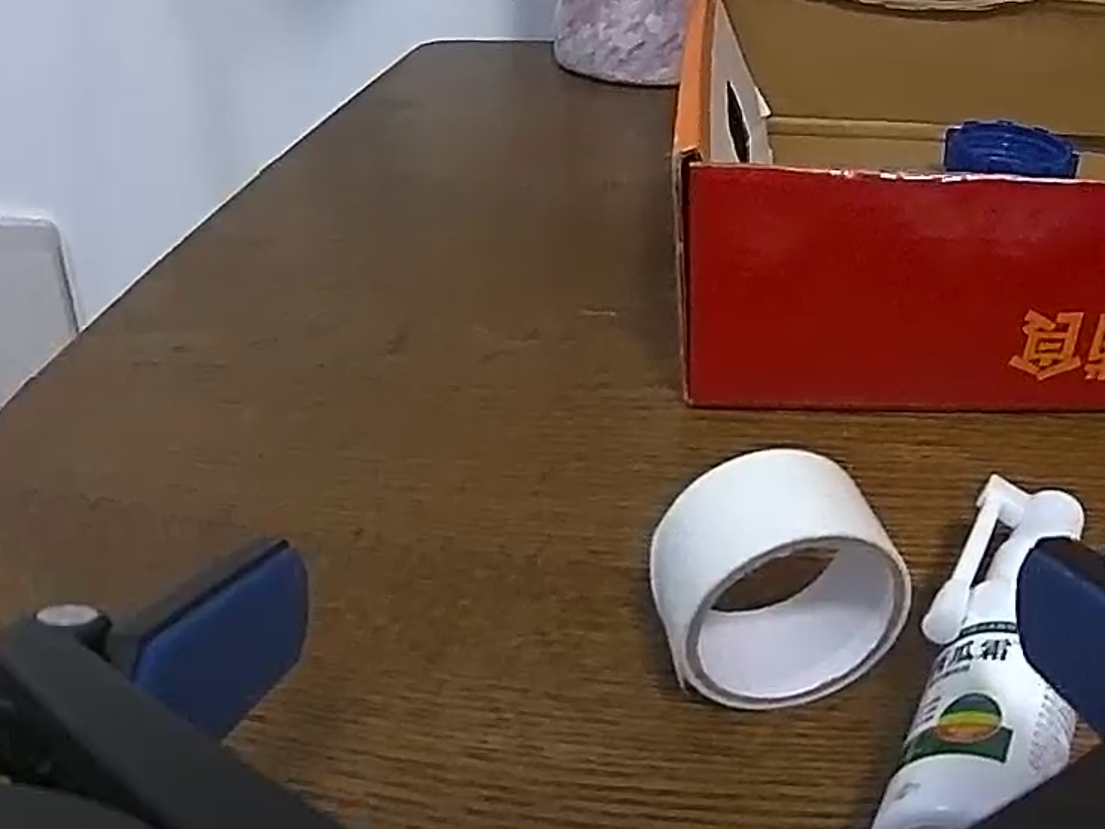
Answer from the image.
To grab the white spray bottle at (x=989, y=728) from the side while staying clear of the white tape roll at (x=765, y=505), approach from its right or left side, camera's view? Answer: Right.
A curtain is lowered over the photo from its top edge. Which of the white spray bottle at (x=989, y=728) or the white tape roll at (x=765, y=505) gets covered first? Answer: The white tape roll.
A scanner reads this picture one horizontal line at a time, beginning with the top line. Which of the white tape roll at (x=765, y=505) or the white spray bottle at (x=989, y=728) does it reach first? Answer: The white tape roll.
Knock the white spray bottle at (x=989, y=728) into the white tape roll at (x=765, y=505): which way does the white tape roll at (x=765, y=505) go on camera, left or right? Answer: Left.
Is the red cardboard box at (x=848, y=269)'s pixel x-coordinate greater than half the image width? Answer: Yes.
